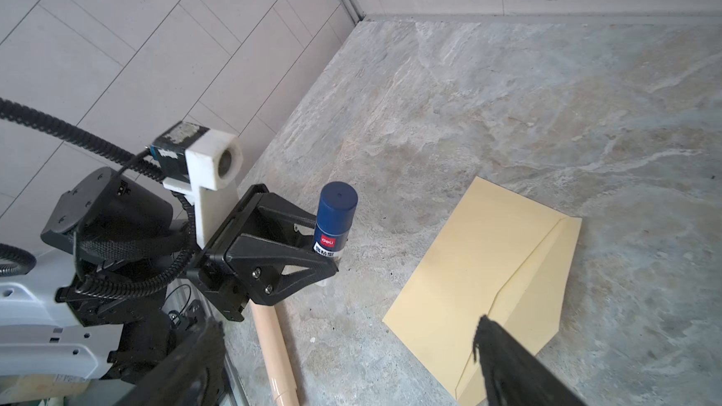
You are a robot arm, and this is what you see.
Operator: The envelope at (493, 268) is how far from the camera, in centimetres? A rough figure will do.
Robot: ~32 cm
Operator: Quick question, how long is the dark blue glue stick at (338, 194), in centimetres? A rough figure will do.
Robot: ~6 cm
Operator: In this image, is the dark blue glue stick at (338, 194) narrower than 1.2 cm? (Y/N)
Robot: N
